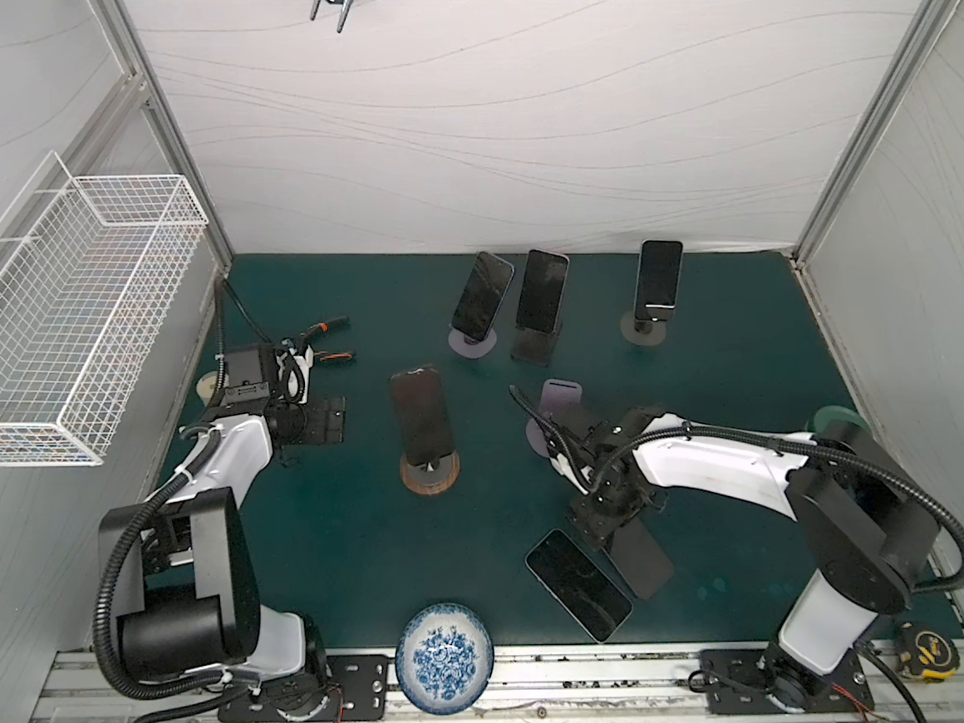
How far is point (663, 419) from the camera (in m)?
0.66
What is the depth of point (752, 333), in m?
1.12
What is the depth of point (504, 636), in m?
0.80
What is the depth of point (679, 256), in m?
1.03
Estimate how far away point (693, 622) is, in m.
0.80
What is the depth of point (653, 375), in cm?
113.9
